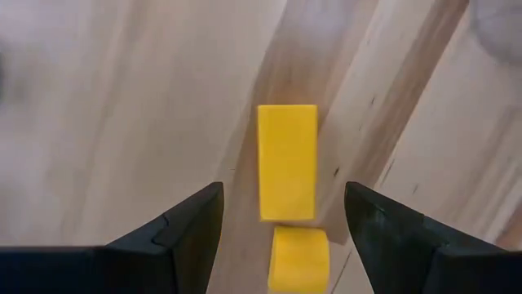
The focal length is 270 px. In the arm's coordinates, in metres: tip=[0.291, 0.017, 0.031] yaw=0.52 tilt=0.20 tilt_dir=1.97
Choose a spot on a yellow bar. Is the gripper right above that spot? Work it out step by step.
Yellow bar: pixel (288, 161)
Spot straight below the gripper: (281, 179)
Gap right in the picture ≈ 0.004 m
Gap up in the picture ≈ 0.008 m
Picture right, in the arm's axes = (cos(yaw), sin(yaw)) = (cos(0.52), sin(0.52)) = (0.868, 0.497)
Picture up, in the arm's axes = (-sin(yaw), cos(yaw)) = (-0.497, 0.868)
Move = gap right * picture right + gap up * picture up = 0.004 * (0.868, 0.497) + 0.008 * (-0.497, 0.868) = (-0.001, 0.009) m
New position = tip + move = (0.291, 0.017) + (-0.001, 0.009) = (0.290, 0.026) m
Distance to move = sqrt((-0.001)^2 + 0.009^2) = 0.009 m
Lined up (within 0.02 m)? 0.009 < 0.02, so yes
